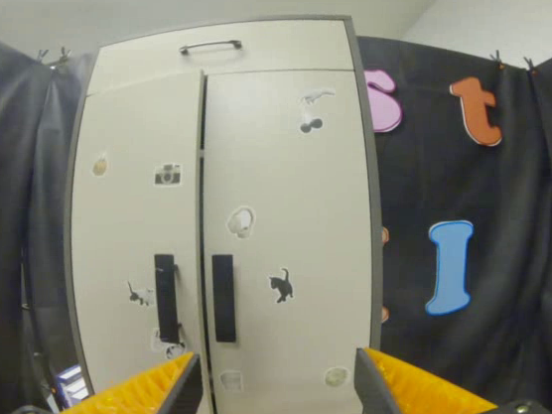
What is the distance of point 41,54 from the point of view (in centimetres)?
85.8

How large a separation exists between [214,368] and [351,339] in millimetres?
223

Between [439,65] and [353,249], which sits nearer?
[353,249]

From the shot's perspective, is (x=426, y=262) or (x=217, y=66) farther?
(x=426, y=262)

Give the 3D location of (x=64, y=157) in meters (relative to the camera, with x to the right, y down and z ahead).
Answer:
(-0.773, -0.218, 0.965)

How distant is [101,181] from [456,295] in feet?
3.361

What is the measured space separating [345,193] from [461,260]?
661mm

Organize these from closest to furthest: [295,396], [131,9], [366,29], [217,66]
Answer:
[295,396], [217,66], [131,9], [366,29]

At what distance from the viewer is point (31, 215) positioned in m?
0.888

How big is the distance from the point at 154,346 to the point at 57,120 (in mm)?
1052

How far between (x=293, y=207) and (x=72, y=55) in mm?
1271

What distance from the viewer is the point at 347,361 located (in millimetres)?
441

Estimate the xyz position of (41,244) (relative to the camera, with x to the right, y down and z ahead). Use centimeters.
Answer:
(-81.7, 13.6, 87.9)

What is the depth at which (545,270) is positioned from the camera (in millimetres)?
817

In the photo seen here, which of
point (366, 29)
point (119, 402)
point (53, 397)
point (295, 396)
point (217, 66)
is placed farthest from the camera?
point (366, 29)

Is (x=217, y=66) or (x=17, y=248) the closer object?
(x=217, y=66)

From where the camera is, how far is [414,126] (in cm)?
89.4

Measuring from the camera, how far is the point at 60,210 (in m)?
0.926

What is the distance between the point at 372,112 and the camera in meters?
0.896

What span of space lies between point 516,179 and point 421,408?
1.138 meters

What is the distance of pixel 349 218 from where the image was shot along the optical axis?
471 millimetres

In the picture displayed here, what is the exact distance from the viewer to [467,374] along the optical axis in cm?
83.3

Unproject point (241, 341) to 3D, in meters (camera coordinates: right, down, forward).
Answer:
(-0.052, 0.230, 0.439)
